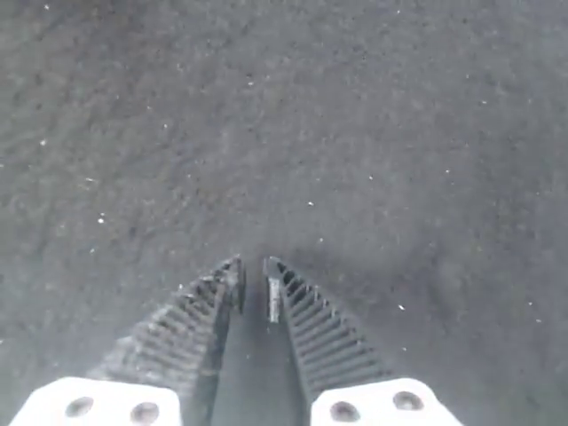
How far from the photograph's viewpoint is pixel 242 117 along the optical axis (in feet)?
0.521

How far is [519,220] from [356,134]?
78mm

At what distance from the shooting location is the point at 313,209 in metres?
0.160

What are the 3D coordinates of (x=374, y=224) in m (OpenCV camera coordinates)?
(0.034, 0.004, 0.162)

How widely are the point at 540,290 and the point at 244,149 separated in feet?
0.446

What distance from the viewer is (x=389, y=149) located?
0.164 meters

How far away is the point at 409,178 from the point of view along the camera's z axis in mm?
164

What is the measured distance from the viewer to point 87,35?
0.155 metres

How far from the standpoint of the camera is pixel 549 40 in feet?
0.571

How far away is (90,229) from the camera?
15.1 centimetres

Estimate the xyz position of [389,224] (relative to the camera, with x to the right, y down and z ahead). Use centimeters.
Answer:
(4.0, 0.4, 16.2)

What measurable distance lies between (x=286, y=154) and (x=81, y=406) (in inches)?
4.34

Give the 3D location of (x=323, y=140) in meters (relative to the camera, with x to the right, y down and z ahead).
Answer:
(0.013, -0.029, 0.162)

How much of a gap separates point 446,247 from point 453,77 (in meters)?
0.071

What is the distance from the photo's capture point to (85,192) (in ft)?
0.496

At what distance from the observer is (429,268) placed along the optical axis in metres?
0.163

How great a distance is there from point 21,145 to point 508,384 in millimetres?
213

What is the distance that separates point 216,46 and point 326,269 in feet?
0.323
